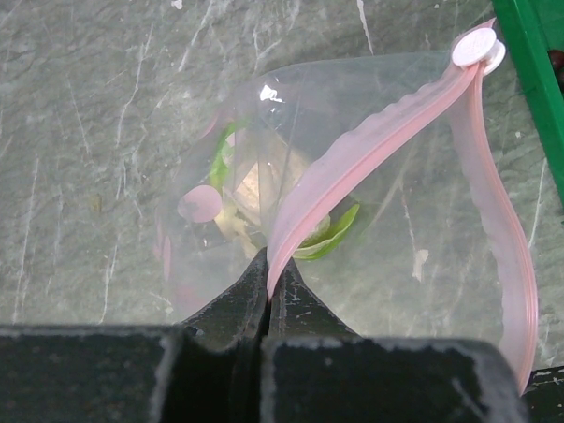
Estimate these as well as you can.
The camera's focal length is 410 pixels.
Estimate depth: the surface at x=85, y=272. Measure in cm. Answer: 44.3
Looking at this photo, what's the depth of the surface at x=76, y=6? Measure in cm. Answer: 43.4
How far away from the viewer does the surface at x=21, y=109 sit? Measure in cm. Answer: 44.8
